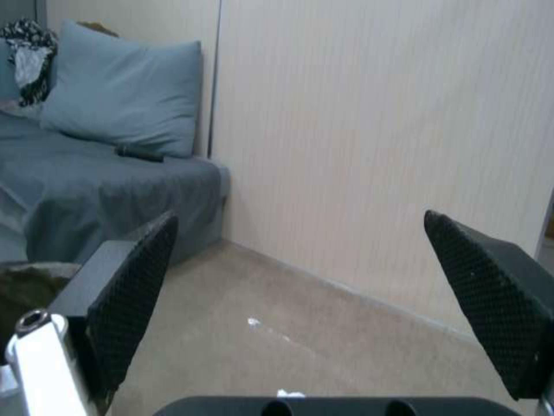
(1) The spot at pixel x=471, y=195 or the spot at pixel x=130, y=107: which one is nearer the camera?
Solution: It's the spot at pixel x=471, y=195.
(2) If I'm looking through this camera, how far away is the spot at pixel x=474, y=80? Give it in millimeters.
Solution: That's 968 millimeters.
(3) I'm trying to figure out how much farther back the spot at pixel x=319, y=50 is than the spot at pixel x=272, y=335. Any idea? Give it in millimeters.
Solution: About 257 millimeters further away.
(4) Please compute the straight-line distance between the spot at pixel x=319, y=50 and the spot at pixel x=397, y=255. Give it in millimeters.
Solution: Roughly 698 millimeters.
